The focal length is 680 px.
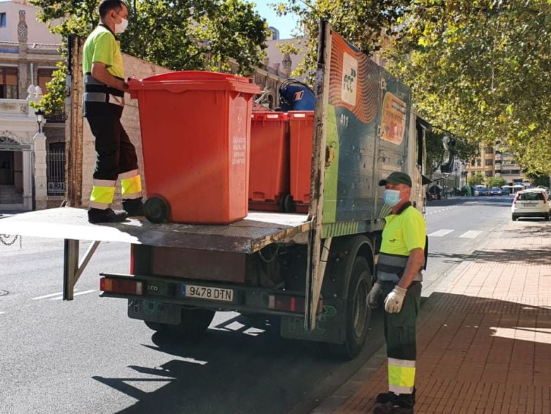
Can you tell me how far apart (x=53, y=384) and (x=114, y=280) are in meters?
1.02

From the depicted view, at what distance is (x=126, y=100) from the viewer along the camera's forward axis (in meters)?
6.19

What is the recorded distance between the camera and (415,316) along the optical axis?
4722 millimetres

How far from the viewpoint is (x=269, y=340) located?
7.15 meters

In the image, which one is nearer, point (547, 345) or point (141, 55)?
point (547, 345)

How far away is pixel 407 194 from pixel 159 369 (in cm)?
271

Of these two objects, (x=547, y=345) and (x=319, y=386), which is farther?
(x=547, y=345)

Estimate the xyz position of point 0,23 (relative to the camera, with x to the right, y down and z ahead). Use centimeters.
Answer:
(-2270, -1511, 5655)

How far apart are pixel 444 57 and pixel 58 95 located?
13.7 metres

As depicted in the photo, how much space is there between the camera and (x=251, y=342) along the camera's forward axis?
7039 mm

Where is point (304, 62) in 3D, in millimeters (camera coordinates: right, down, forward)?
(788, -3929, 18554)

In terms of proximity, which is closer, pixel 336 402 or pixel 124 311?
pixel 336 402

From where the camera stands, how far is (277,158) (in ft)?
21.1

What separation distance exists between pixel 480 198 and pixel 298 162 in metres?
74.7

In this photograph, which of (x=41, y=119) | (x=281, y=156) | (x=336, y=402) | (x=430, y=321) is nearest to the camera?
(x=336, y=402)

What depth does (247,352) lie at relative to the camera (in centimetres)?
667

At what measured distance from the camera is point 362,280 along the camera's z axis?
6.39 meters

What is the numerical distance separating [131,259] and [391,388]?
266 centimetres

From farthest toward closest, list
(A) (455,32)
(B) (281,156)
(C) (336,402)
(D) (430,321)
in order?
(A) (455,32) > (D) (430,321) > (B) (281,156) > (C) (336,402)

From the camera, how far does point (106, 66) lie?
532 centimetres

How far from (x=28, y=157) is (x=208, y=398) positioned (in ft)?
108

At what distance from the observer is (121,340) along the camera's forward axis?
22.7ft

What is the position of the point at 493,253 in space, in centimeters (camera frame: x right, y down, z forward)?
(529, 112, 1648)
